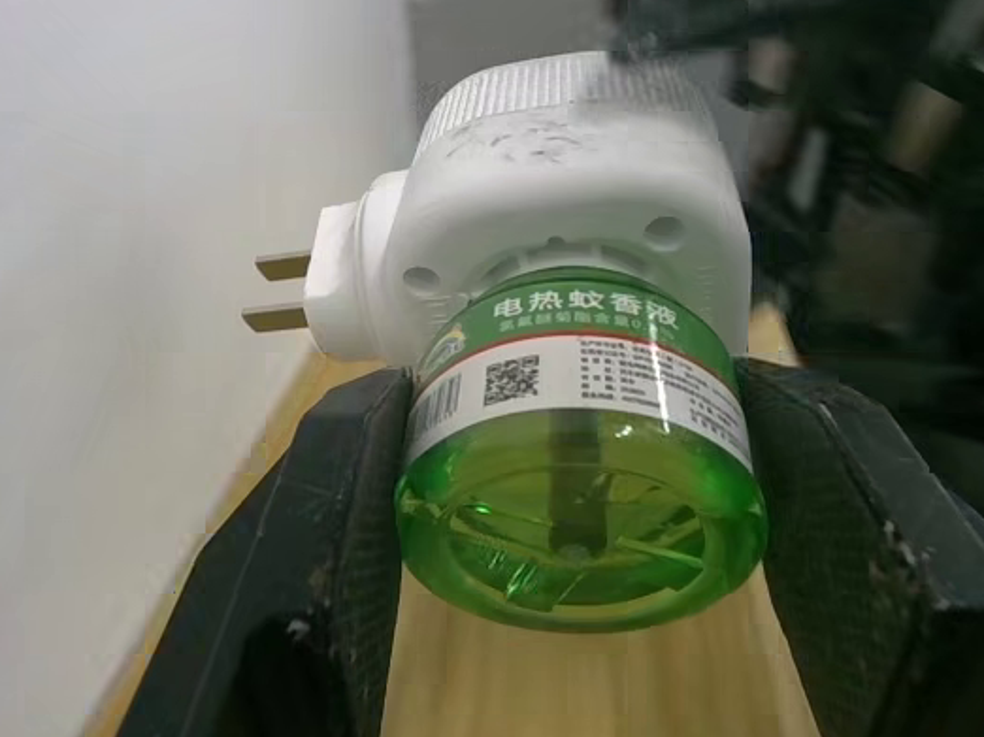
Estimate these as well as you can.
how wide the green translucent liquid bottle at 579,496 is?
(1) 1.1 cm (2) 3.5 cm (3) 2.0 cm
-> 2
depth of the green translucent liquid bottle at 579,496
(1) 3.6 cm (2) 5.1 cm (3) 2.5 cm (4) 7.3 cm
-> 4
